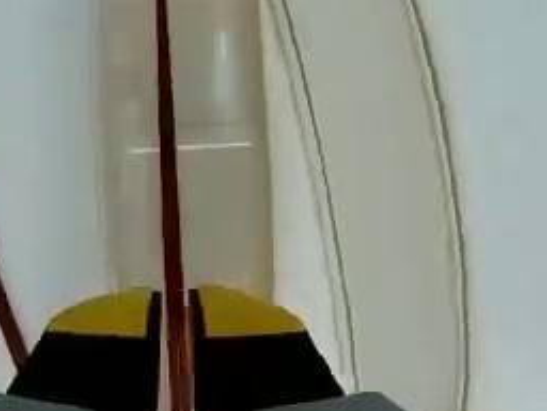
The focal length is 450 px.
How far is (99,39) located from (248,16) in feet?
0.178

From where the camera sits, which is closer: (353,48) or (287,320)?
(287,320)

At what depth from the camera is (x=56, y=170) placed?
14.7cm

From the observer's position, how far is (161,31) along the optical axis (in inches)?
5.48

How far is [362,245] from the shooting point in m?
0.163

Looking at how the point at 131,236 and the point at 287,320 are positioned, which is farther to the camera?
the point at 131,236

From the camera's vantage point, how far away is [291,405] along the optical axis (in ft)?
0.252

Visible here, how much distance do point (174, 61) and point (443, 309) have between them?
0.142m

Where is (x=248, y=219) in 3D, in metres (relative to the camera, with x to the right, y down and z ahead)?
(-0.008, 0.005, 0.155)

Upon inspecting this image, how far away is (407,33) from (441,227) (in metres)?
0.074

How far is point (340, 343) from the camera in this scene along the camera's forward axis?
0.168 meters

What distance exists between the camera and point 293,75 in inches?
5.96

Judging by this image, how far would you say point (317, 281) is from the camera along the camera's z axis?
163 millimetres

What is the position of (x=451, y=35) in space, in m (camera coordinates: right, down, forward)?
(0.073, -0.061, 0.160)

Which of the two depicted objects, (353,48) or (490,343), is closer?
(353,48)

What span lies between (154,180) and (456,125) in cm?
11.3

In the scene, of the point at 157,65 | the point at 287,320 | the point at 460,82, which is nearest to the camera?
the point at 287,320

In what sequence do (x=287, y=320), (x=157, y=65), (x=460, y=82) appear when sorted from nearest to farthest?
(x=287, y=320) < (x=157, y=65) < (x=460, y=82)

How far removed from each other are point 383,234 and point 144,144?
0.092m

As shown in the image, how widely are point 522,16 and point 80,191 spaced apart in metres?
0.194

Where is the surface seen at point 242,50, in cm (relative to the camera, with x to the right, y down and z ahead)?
(-1.0, -5.2, 14.6)

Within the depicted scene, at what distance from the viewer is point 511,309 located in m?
0.181

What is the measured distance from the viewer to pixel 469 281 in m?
0.173
